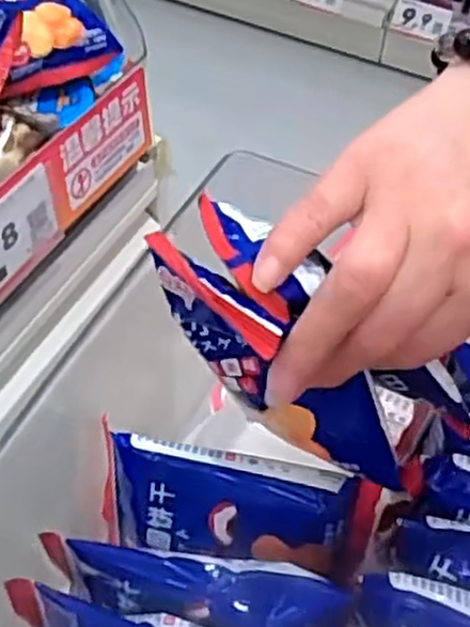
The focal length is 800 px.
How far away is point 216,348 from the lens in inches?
11.92

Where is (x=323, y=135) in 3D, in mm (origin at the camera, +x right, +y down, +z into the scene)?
(157, -320, 1413)

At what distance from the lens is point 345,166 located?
0.837ft

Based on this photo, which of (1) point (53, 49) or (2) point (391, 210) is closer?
(2) point (391, 210)

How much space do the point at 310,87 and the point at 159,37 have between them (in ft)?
0.911

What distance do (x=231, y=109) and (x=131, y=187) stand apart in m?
0.864

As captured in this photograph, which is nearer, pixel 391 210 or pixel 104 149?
pixel 391 210

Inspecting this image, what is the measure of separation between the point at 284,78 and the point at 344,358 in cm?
121.5

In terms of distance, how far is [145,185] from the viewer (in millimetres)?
584

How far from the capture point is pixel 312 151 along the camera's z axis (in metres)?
1.417

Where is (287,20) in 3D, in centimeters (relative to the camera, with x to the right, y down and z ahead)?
(9.2, -51.2, 136.6)

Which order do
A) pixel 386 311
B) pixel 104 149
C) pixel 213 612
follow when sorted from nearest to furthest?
1. pixel 386 311
2. pixel 213 612
3. pixel 104 149

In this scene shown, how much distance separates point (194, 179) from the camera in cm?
132.9

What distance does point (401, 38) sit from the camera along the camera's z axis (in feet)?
4.369

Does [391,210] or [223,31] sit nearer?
[391,210]

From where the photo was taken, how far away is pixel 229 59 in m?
1.372

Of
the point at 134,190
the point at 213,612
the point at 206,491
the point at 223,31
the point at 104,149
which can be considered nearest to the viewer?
the point at 213,612

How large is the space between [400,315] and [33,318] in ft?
1.104

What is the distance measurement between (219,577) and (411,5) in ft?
3.920

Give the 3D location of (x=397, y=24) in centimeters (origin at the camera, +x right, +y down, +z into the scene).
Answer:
(27.1, -48.4, 131.2)

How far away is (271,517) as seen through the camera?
0.318 m

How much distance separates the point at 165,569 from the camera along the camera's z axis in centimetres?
29.3
